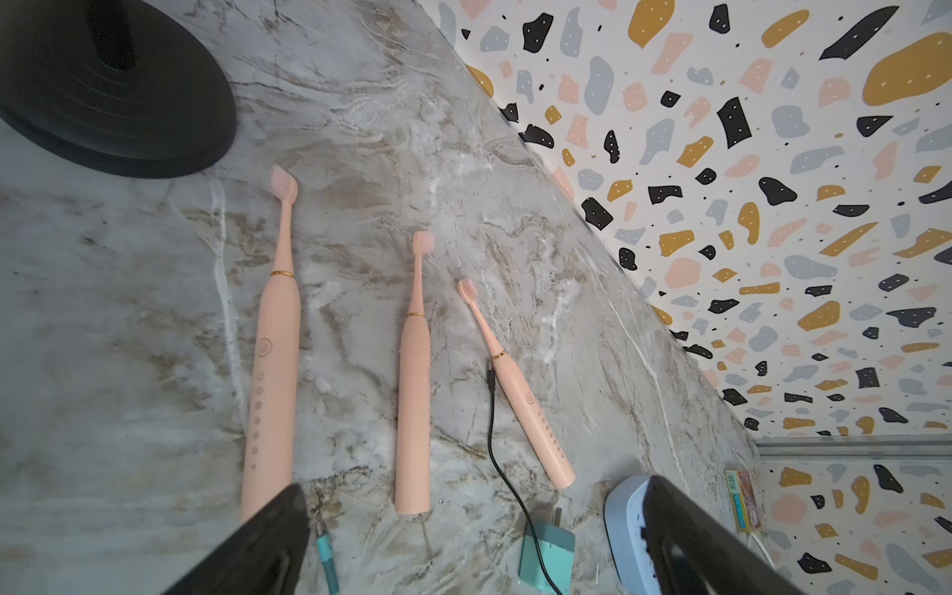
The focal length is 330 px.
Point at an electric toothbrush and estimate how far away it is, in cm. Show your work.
Pixel: (525, 412)
Opposite edges: (460, 280), (567, 486)
Size in the image = sqrt((567 - 460)^2 + (486 - 280)^2) = 232 px
Real size ≈ 20.9 cm
Depth = focal length * real size / size in the image = 330 * 20.9 / 232 = 29.7 cm
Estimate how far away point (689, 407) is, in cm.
56.8
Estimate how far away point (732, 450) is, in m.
0.632
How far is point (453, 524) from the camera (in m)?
0.262
